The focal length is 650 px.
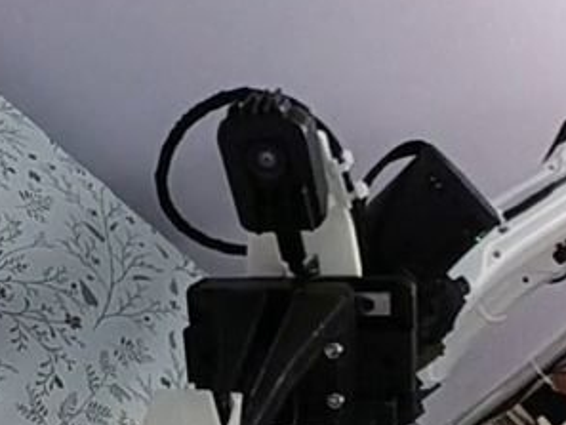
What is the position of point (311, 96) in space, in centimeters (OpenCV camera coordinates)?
(3.6, -14.1, 78.7)

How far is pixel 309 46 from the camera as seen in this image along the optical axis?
770mm

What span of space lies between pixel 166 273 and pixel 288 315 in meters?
0.514

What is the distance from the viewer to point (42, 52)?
0.793 m

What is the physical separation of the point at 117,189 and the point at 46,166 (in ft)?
0.462

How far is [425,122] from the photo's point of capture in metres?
0.787

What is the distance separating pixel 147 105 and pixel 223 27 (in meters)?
0.140

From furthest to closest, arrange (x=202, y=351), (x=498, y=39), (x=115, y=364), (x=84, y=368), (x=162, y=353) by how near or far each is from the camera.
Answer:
(x=498, y=39) > (x=162, y=353) > (x=115, y=364) > (x=84, y=368) > (x=202, y=351)

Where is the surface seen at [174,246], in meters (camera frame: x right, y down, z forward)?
(-0.134, 0.042, 0.797)

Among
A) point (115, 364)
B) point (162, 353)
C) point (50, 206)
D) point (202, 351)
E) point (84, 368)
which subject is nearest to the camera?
point (202, 351)

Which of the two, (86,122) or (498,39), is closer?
(498,39)

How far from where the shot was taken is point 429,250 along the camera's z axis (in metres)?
0.327

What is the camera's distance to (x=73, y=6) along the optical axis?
0.774 m

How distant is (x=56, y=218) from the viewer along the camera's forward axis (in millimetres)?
648

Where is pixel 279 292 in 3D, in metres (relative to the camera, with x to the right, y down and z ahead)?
(-0.001, 0.032, 0.257)

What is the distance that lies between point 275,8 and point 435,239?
1.678 ft

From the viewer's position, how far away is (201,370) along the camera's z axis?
0.277m

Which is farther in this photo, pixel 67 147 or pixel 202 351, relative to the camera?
pixel 67 147

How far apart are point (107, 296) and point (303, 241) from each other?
0.394m

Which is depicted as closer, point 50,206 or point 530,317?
point 50,206

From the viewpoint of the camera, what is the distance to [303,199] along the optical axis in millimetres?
254

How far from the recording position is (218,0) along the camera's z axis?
762mm

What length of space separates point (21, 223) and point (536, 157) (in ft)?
2.004
